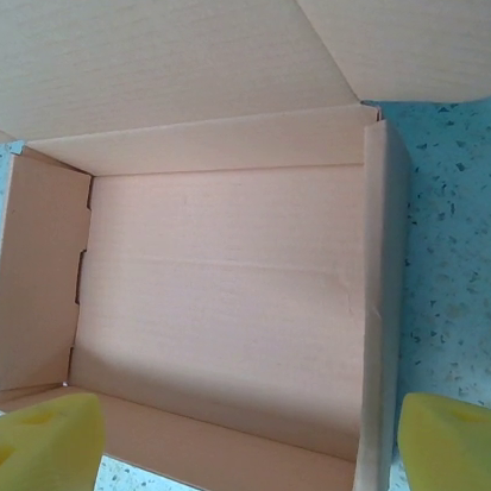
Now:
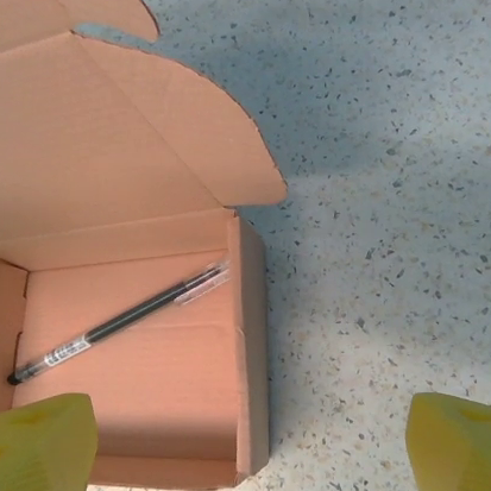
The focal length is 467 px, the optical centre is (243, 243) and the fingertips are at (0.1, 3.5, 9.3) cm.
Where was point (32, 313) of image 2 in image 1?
[98, 228]
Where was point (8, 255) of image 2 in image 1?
[66, 155]
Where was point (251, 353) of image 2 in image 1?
[387, 344]
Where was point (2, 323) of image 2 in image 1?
[62, 239]
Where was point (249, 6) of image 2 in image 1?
out of view
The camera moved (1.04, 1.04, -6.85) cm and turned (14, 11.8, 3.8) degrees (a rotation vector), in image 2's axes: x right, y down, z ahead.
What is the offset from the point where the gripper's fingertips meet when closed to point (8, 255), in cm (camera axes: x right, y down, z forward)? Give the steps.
Same point in image 1: (66, 155)
Lens distortion: small
Without the rotation = (66, 155) rotated by (-14, -11.8, -3.8) degrees = (-54, 284)
Shift in x = -54 - 8 = -62 px
Pixels from centre = -54 - 243 = -297 px
Depth = (focal length * move right - pixels from centre * move ahead) / shift = (467 * 1.04 - (-297) * (-6.85)) / (-62) = (485.68 - 2034.45) / (-62) = -1548.77 / (-62) = 25.0 cm
Right of the camera = (x - centre x) * depth / focal length = (8 - 243) * 25.0 / 467 = -12.6 cm
Down from the camera = (y - centre y) * depth / focal length = (255 - 243) * 25.0 / 467 = 0.6 cm
Offset = (right, down, depth) - fingertips = (-12.6, 0.6, 25.0) - (0.1, 3.5, 9.3) = (-12.7, -2.9, 15.7) cm
Between the fingers? no
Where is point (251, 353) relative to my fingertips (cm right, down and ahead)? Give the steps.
Same point in image 1: (387, 344)
Lens distortion: small
Without the rotation = (387, 344) rotated by (-14, -11.8, -3.8) degrees = (304, 458)
Shift in y = 458 - 353 = 105 px
Pixels from centre = 458 - 243 = 215 px
Depth = (focal length * move down - pixels from centre * move ahead) / shift = (467 * 1.04 - 215 * (-6.85)) / 105 = (485.68 - (-1472.75)) / 105 = 1958.43 / 105 = 18.7 cm
Right of the camera = (x - centre x) * depth / focal length = (251 - 243) * 18.7 / 467 = 0.3 cm
Down from the camera = (y - centre y) * depth / focal length = (353 - 243) * 18.7 / 467 = 4.4 cm
Offset = (right, down, depth) - fingertips = (0.3, 4.4, 18.7) - (0.1, 3.5, 9.3) = (0.2, 0.9, 9.4) cm
Between the fingers? no
